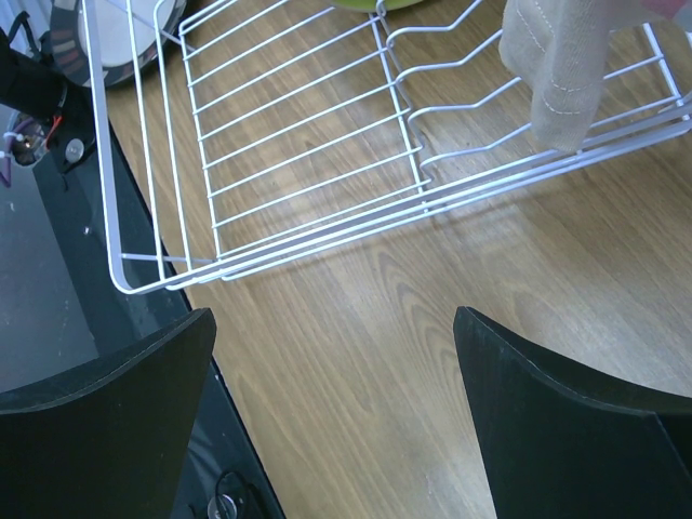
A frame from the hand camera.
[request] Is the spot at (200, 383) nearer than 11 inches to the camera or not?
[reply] yes
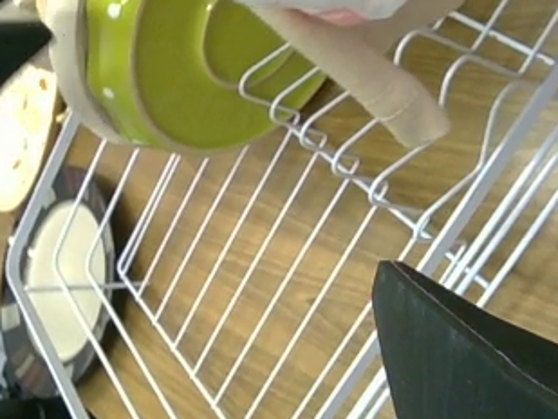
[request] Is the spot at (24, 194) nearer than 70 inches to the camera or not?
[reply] yes
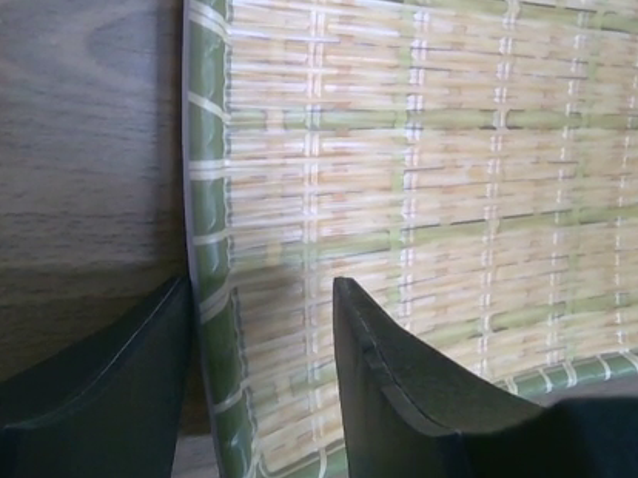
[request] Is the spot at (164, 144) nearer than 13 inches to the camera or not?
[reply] yes
